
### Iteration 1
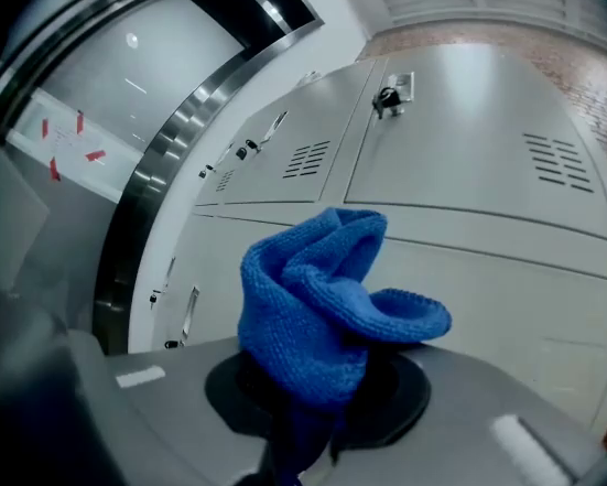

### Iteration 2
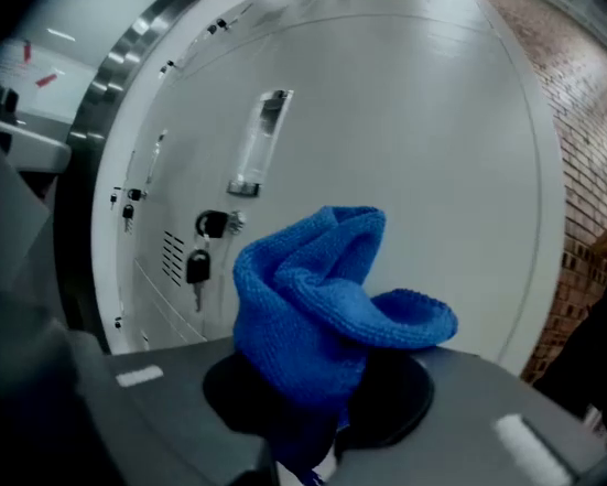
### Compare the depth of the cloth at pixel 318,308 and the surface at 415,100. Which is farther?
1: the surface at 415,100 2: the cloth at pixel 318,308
1

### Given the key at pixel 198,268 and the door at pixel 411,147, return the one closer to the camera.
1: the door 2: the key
1

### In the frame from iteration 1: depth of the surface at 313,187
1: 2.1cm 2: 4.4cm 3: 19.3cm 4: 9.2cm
3

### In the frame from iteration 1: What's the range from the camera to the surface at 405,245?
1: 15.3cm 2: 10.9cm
2

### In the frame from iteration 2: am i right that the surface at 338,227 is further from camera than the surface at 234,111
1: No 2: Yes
1

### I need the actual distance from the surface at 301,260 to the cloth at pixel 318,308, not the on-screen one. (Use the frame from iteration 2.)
2.0cm.

